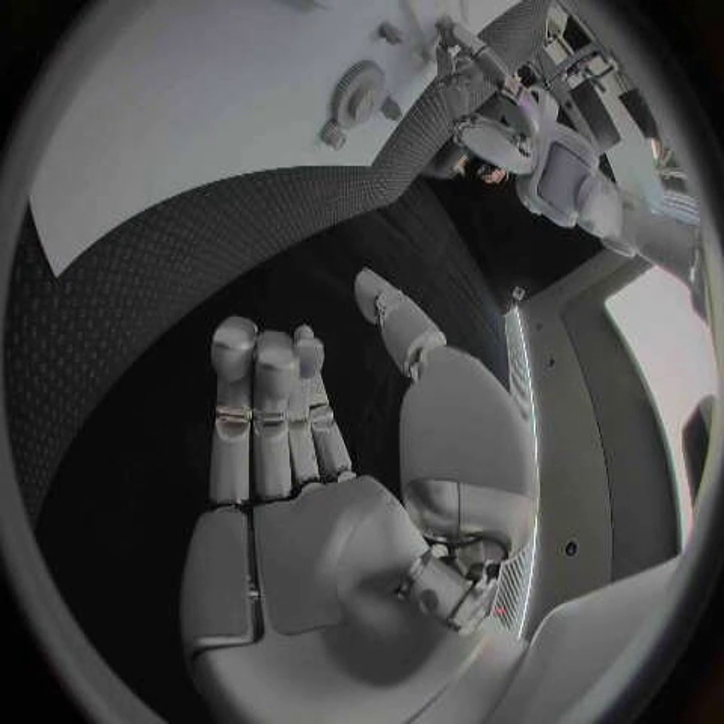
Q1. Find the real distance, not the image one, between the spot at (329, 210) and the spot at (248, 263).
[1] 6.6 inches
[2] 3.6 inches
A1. [1] 6.6 inches

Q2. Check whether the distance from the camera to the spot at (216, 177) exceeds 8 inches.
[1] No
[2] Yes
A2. [1] No

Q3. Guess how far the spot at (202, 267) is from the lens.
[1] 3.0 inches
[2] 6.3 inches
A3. [2] 6.3 inches

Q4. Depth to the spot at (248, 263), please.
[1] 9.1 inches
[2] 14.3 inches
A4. [1] 9.1 inches

